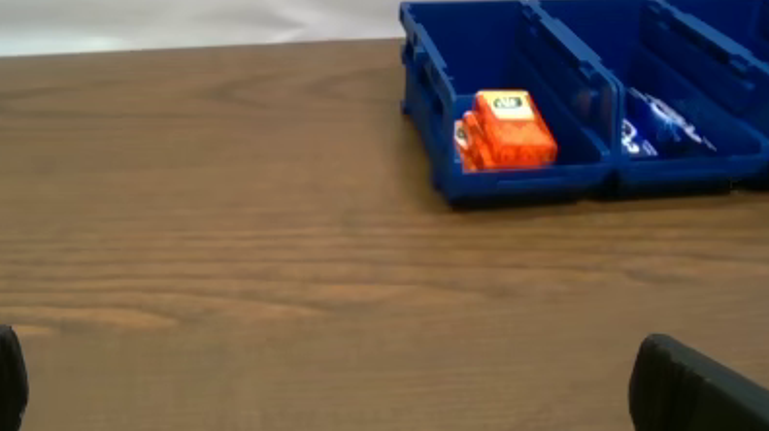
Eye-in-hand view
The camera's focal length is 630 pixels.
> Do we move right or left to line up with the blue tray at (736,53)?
Right.
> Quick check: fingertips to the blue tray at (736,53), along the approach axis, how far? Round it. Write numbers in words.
Thirty-two centimetres.
